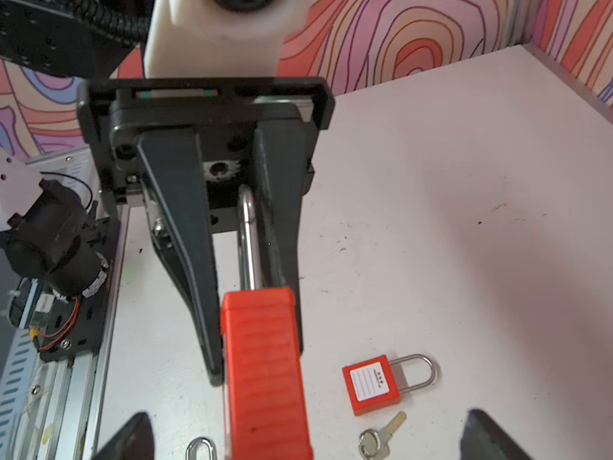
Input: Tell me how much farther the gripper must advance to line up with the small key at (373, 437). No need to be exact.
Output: 17 centimetres
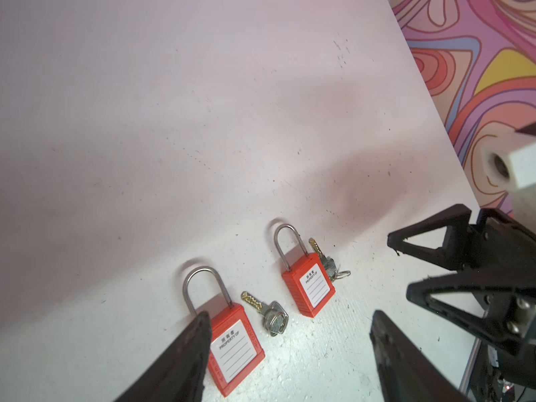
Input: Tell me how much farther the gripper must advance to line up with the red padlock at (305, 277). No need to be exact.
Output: 10 centimetres
